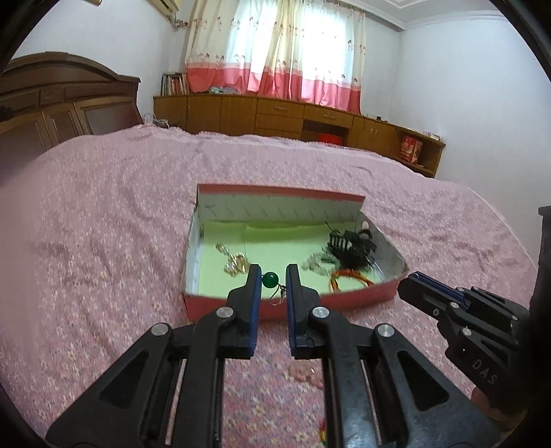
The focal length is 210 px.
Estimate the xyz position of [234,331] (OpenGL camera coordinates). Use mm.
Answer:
(-14, -43, -72)

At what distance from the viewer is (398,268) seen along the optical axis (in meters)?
0.253

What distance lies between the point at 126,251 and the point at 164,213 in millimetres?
116

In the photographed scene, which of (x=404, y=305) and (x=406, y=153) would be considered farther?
(x=406, y=153)

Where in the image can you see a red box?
(344,303)

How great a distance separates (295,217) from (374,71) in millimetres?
2980

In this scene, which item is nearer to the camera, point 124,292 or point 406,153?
point 124,292

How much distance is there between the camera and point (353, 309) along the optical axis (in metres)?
0.231

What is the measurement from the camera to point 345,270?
11.30 inches

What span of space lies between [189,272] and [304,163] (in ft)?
1.650

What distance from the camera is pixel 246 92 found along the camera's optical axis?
2097 millimetres

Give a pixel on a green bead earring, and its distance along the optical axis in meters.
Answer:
(269, 279), 0.124 meters

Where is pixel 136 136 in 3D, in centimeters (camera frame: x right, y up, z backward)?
(-61.7, 37.8, -77.1)

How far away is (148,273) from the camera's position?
0.756ft

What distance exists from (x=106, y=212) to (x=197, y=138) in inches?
34.18

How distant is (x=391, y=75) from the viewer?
2099 mm

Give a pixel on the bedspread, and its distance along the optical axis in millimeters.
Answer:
(103, 258), 229 millimeters

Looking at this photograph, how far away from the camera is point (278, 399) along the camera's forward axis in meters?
0.138

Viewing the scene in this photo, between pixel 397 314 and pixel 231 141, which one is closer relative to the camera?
pixel 397 314

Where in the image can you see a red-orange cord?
(348, 277)

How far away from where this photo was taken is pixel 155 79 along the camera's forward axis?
165.4 cm
